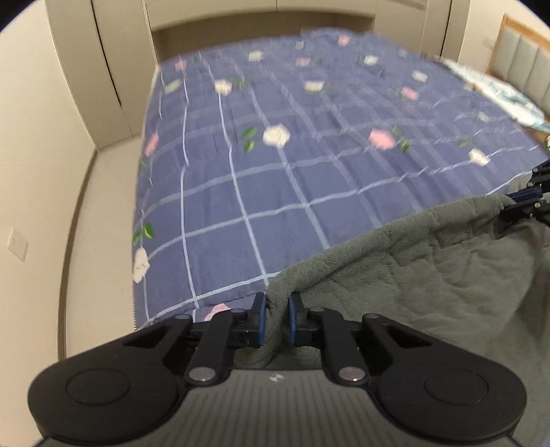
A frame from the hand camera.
pixel (393, 269) depth value ... 0.204 m
more remote of pixel (90, 119) and pixel (169, 351) ... pixel (90, 119)
pixel (121, 180) distance from lens ... 1.154 m
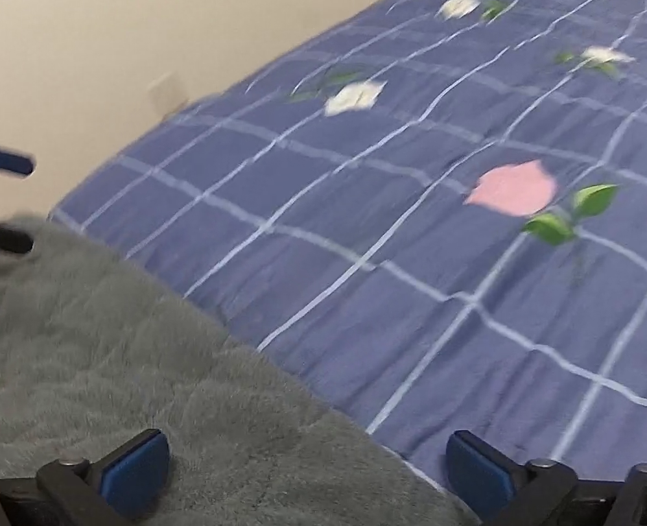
pixel (480, 261) depth value ... 0.220 m
more remote of pixel (443, 60) and pixel (411, 438) ... pixel (443, 60)
pixel (505, 195) distance from lens ... 0.249 m
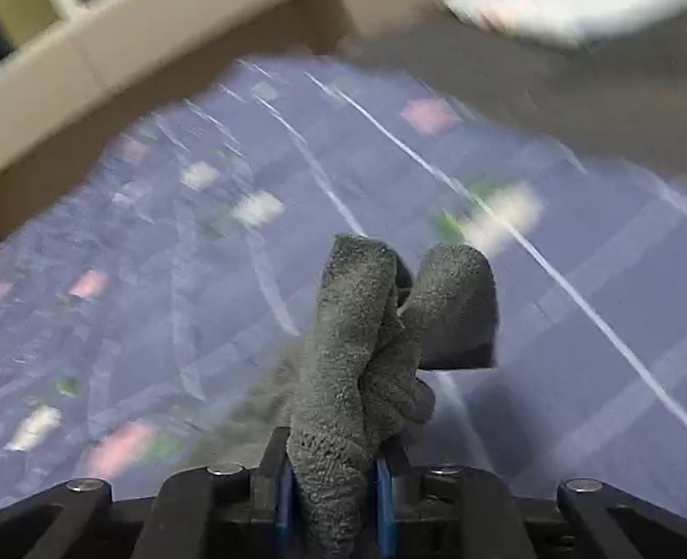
pixel (22, 290) depth value ... 0.817 m
more remote of pixel (563, 517) and pixel (105, 97) ... pixel (105, 97)
pixel (41, 57) distance from lens ... 1.495 m
